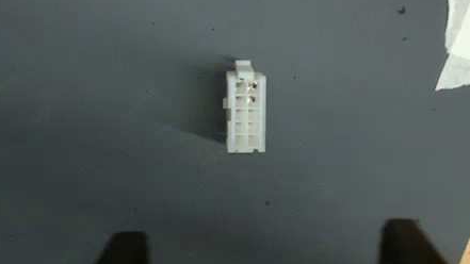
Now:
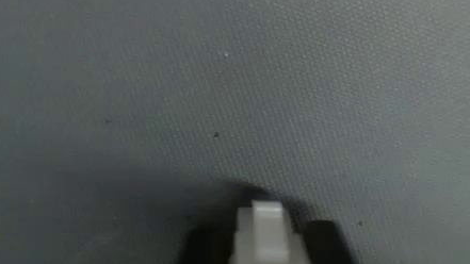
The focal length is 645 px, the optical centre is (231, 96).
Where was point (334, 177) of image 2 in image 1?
[278, 51]
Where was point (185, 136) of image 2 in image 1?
[195, 31]
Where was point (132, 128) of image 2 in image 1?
[166, 27]
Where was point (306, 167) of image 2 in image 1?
[262, 46]
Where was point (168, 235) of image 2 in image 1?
[188, 89]
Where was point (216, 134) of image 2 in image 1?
[212, 29]
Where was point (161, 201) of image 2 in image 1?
[183, 69]
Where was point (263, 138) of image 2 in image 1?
[238, 31]
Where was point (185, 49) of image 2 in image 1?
out of view
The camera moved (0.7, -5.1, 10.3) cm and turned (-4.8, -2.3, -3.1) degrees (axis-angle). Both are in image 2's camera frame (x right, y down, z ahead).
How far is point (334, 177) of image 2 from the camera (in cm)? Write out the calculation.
In image 1: (278, 51)
Lens distortion: small
With the camera's turn undone = (278, 51) rotated by (4.8, 2.3, 3.1) degrees = (309, -1)
Shift in y = -1 − 177 = -178 px
Pixels from centre = -1 − 96 = -97 px
Depth = (focal length × move down − pixels from centre × move ahead) ÷ shift = (645 × (-5.1) − (-97) × 10.3) ÷ (-178) = (-3289.5 − (-999.1)) ÷ (-178) = -2290.4 ÷ (-178) = 12.9 cm
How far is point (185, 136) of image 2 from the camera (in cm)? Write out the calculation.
In image 1: (195, 31)
Lens distortion: small
With the camera's turn undone = (195, 31) rotated by (4.8, 2.3, 3.1) degrees = (226, -25)
Shift in y = -25 − 136 = -161 px
Pixels from centre = -25 − 96 = -121 px
Depth = (focal length × move down − pixels from centre × move ahead) ÷ shift = (645 × (-5.1) − (-121) × 10.3) ÷ (-161) = (-3289.5 − (-1246.3)) ÷ (-161) = -2043.2 ÷ (-161) = 12.7 cm
